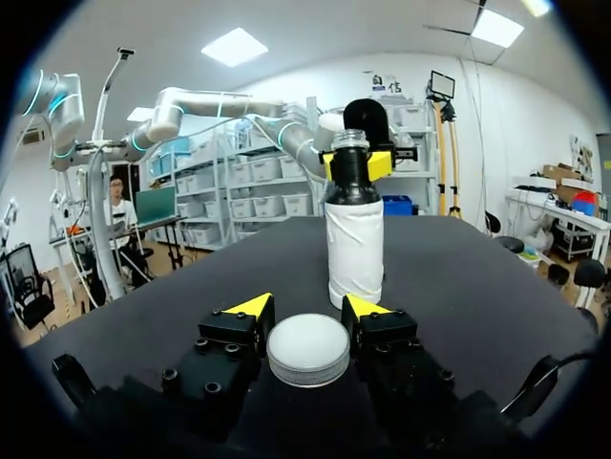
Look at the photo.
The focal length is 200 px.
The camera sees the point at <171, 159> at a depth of 2.726 m.
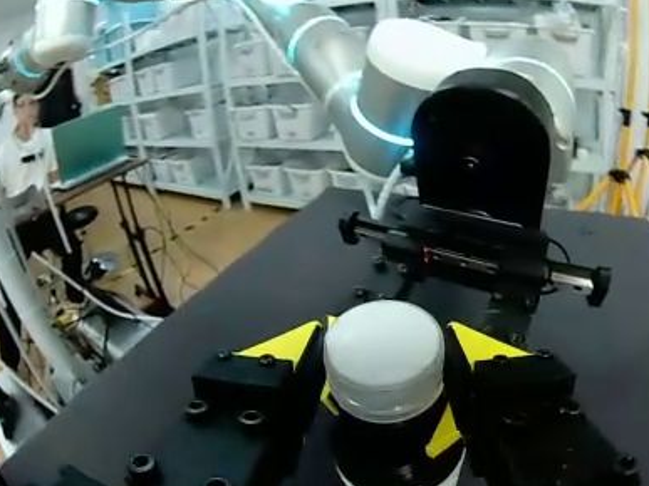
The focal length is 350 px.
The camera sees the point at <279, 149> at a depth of 2.323 m.
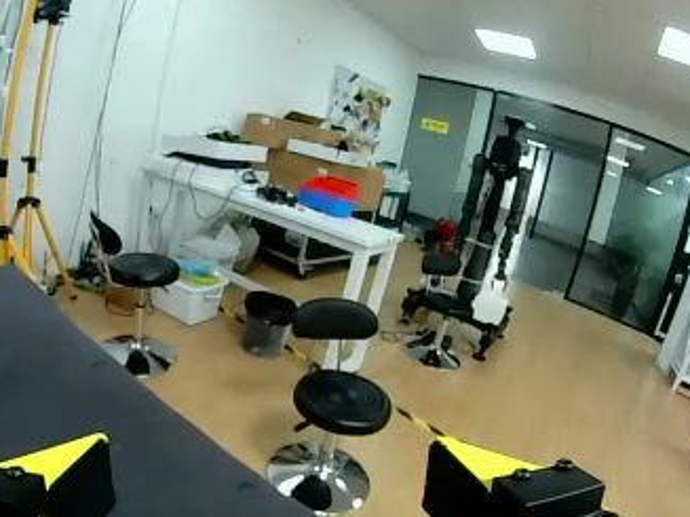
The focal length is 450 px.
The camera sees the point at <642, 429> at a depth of 2.368 m.
